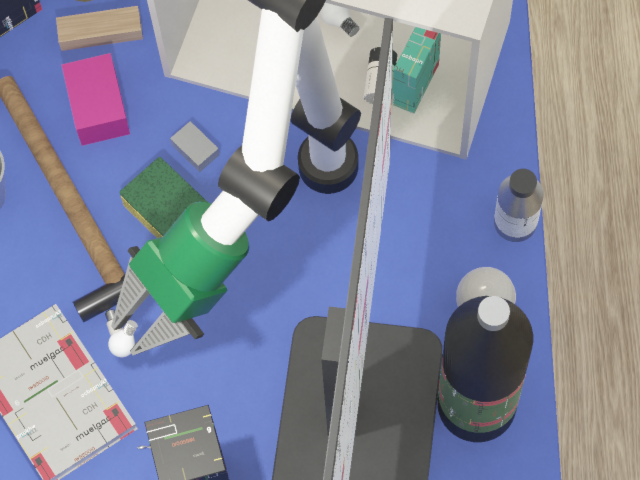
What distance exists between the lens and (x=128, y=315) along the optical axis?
1.882 m

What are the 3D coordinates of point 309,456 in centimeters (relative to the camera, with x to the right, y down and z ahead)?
(-1.2, 23.8, 202.8)

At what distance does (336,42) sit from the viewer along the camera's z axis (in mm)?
2218

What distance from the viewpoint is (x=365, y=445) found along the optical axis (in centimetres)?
203.1

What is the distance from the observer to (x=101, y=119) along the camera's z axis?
2.148 meters

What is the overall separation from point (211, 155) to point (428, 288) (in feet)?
0.979

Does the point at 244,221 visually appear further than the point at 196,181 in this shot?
No

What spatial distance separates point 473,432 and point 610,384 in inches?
39.27

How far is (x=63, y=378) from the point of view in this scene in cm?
205.8

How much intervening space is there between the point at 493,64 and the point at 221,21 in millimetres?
335

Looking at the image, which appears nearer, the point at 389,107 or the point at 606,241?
the point at 389,107

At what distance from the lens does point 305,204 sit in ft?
7.055

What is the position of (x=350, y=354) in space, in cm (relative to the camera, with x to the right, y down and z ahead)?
(2.7, 10.1, 162.9)

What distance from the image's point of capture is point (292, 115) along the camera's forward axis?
2.028 metres

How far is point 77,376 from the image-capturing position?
6.753ft

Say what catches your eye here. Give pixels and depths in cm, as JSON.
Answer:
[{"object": "bottle", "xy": [483, 367], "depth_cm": 181.4}, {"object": "sponge", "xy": [158, 197], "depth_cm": 211.6}]

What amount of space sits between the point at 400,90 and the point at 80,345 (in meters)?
0.470

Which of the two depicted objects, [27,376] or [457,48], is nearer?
[27,376]
